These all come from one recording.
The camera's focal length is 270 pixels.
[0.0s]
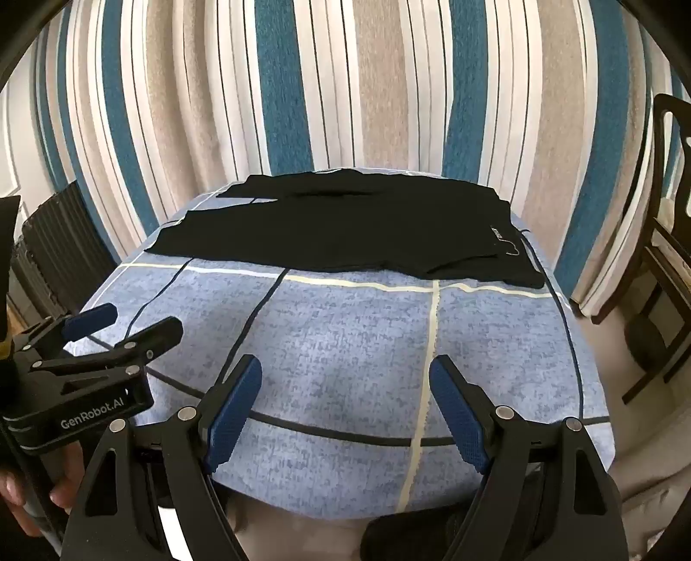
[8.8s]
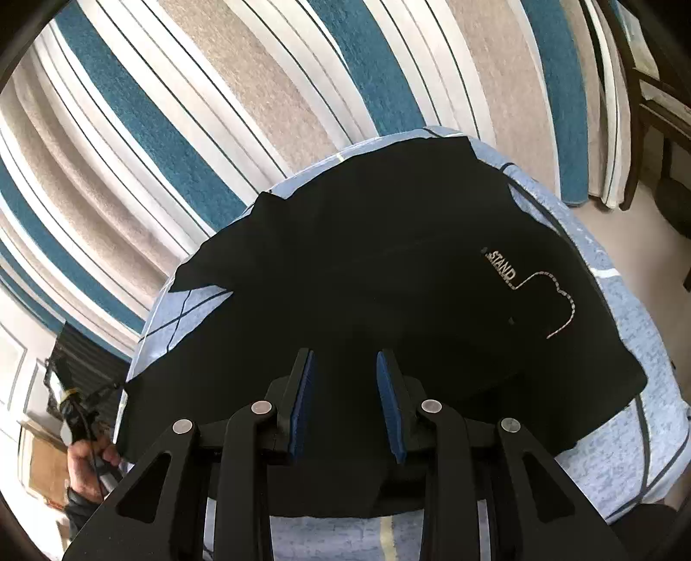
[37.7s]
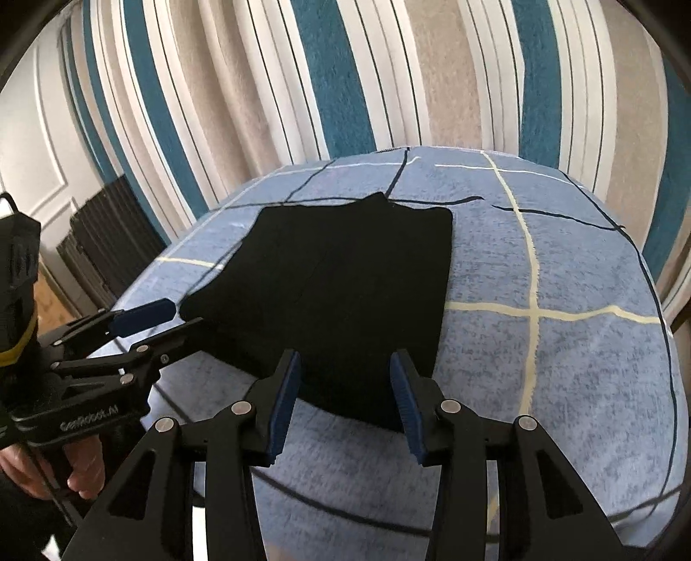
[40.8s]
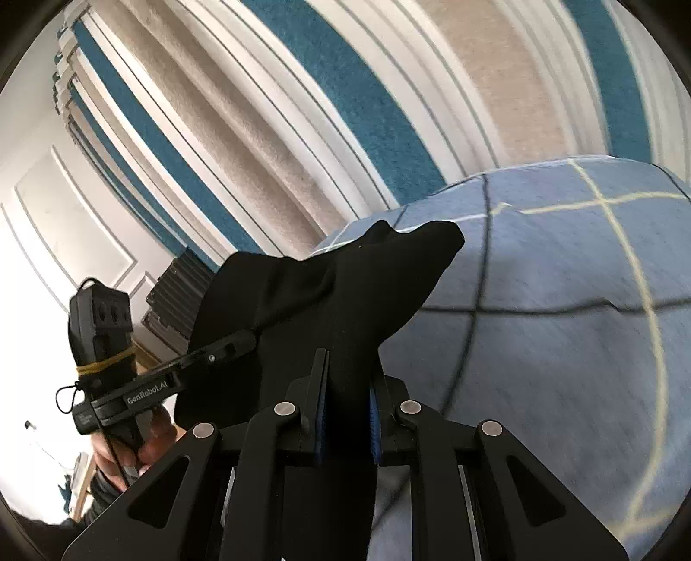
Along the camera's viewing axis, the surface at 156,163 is six hundred eighty-six millimetres out.
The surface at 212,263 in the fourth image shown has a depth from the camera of one thousand one hundred sixty-eight millimetres.
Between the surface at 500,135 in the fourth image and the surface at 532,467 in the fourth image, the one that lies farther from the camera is the surface at 500,135 in the fourth image.
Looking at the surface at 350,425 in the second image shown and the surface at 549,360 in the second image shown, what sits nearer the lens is the surface at 549,360 in the second image shown.
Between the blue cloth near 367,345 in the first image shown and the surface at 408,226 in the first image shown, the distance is one hundred ninety-one millimetres.
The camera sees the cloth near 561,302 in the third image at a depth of one hundred forty-eight millimetres.
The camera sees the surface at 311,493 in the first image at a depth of one hundred fifty-eight millimetres.
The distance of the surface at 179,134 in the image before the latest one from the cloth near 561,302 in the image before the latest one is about one thousand eight millimetres.
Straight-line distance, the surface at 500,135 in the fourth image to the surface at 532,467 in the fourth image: four hundred sixty-seven millimetres.
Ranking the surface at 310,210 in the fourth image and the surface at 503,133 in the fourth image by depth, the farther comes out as the surface at 310,210 in the fourth image.
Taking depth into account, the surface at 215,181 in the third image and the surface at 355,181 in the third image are six hundred thirty-six millimetres apart.
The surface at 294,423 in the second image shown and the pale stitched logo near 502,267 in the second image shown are one hundred thirty-eight millimetres apart.
